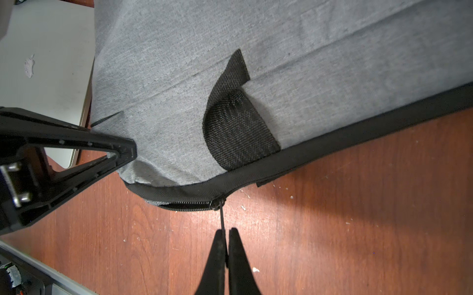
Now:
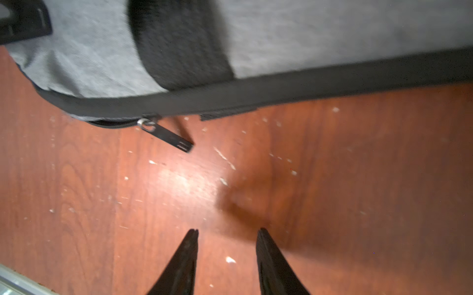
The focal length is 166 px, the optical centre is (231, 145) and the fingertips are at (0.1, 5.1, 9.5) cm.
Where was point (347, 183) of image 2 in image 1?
[330, 201]
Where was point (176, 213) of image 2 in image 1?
[212, 235]
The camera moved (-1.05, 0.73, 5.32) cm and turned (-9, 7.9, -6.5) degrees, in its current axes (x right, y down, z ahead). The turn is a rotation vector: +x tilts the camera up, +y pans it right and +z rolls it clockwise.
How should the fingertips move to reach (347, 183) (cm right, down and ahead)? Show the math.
Match in image 1: (330, 201)
Lens distortion: small
Corrected for the turn = (330, 201) rotated by (9, -7.9, 6.5) degrees = (293, 179)
Shift in x = 293 − 347 = -54 px
Pixels from centre = 293 − 231 = 62 px
Depth = (focal length × move right − pixels from centre × move ahead) ÷ shift = (166 × (-1.05) − 62 × 5.32) ÷ (-54) = (-174.3 − 329.84) ÷ (-54) = -504.14 ÷ (-54) = 9.3 cm
Right of the camera ≈ 6.6 cm
Down from the camera ≈ 2.0 cm
From the fingertips = (right, down, depth) − fingertips = (6.6, 2.0, 9.3) − (0.1, 5.1, 9.5) = (6.5, -3.1, -0.2) cm
If I closed now, would that point be between the fingertips? no
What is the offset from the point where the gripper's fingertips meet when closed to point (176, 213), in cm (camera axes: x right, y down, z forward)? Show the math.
Match in image 1: (212, 235)
Lens distortion: small, but non-square pixels can throw off triangulation
Estimated depth ≈ 12.4 cm
Right of the camera ≈ -4.1 cm
Down from the camera ≈ 4.8 cm
From the fingertips = (right, down, depth) − fingertips = (-4.1, 4.8, 12.4) − (0.1, 5.1, 9.5) = (-4.2, -0.3, 2.9) cm
If I closed now, would that point be between the fingertips? no
